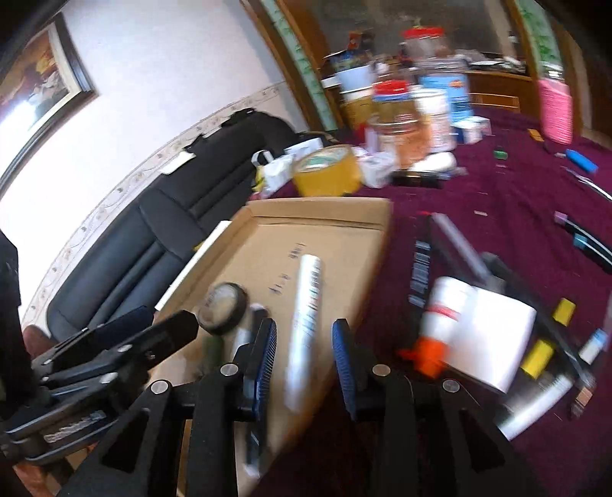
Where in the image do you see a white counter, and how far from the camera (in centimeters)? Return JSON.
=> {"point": null, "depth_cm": null}
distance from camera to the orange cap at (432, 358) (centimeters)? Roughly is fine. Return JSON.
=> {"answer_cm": 13}
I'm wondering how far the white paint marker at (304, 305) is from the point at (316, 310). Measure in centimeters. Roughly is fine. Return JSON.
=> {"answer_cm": 1}
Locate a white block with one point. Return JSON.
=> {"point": [493, 336]}
